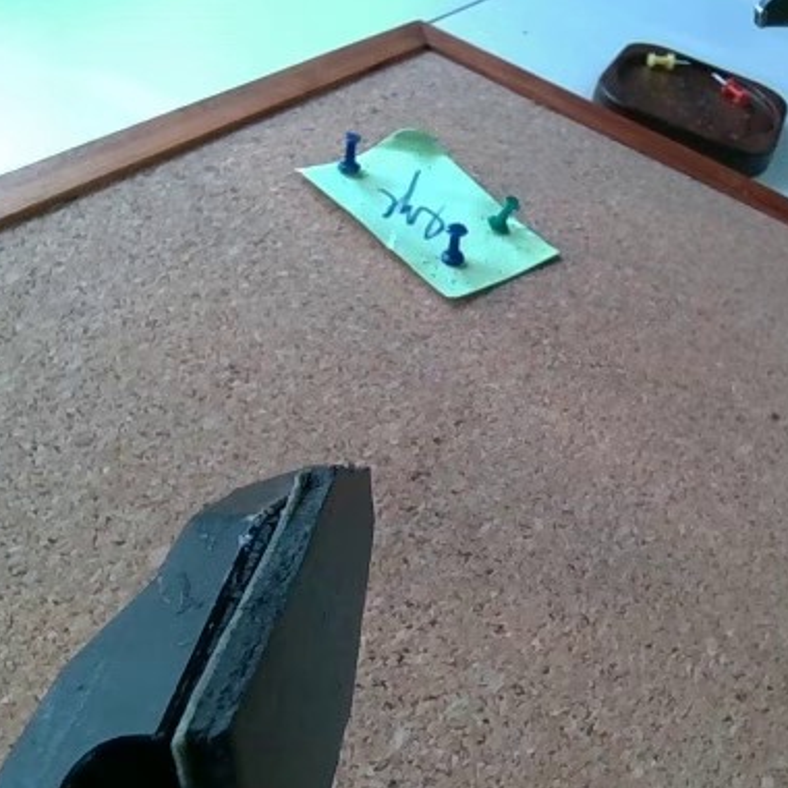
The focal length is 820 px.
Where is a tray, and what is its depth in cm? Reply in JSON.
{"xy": [689, 135], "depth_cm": 36.9}
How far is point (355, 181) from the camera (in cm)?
27.4
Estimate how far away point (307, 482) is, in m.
0.087
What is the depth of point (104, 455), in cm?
18.1
